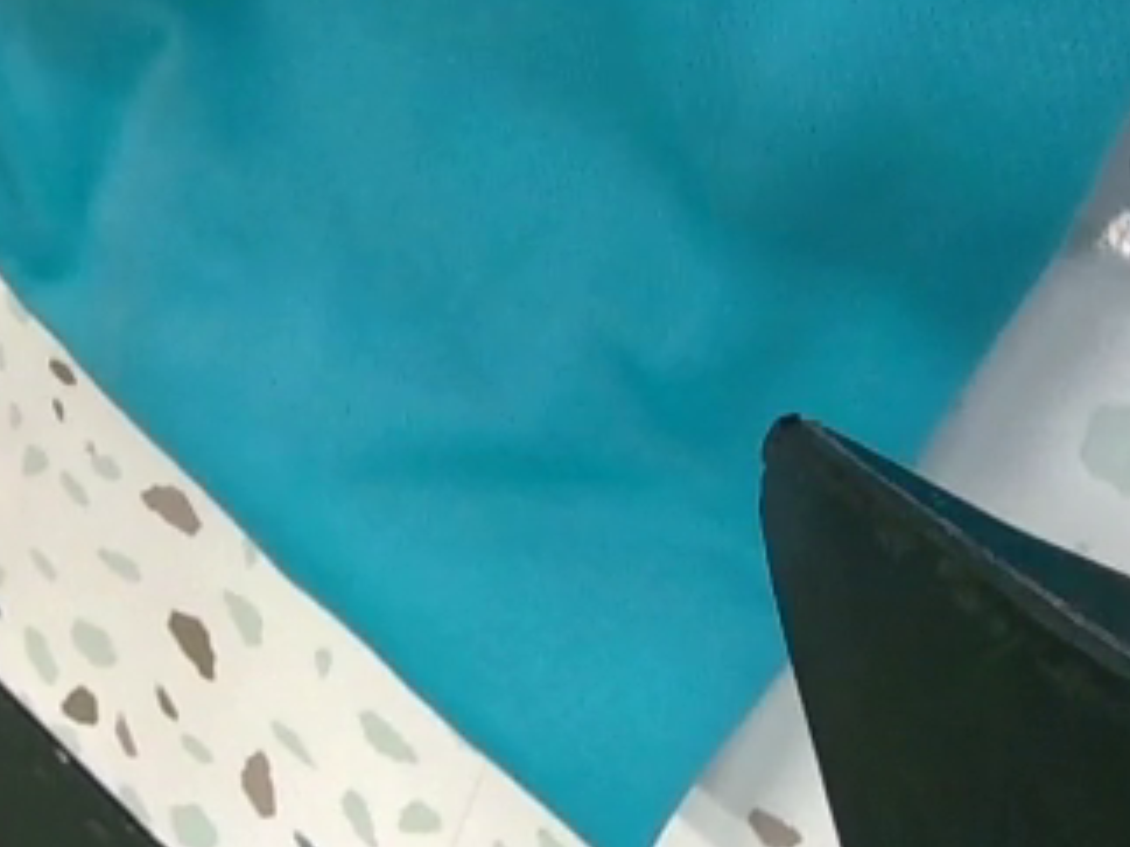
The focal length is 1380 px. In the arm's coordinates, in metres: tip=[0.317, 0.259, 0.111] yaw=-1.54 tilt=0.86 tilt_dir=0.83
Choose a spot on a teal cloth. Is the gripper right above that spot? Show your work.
Teal cloth: at (620, 15)
Going straight down, the gripper lands at: (682, 285)
Offset right in the image ≈ -0.012 m
Offset up in the image ≈ 0.038 m
Image right, in the arm's axes = (cos(yaw), sin(yaw)) = (cos(-1.54), sin(-1.54)) = (0.031, -1.000)
Image up, in the arm's axes = (-sin(yaw), cos(yaw)) = (1.000, 0.031)
Move = offset right × image right + offset up × image up = -0.012 × (0.031, -1.000) + 0.038 × (1.000, 0.031) = (0.038, 0.013) m
Target = tip + move = (0.317, 0.259) + (0.038, 0.013) = (0.355, 0.272) m
Distance to move = √(0.038² + 0.013²) = 0.040 m
Lined up (within 0.02 m)? 0.040 ≥ 0.02, so no
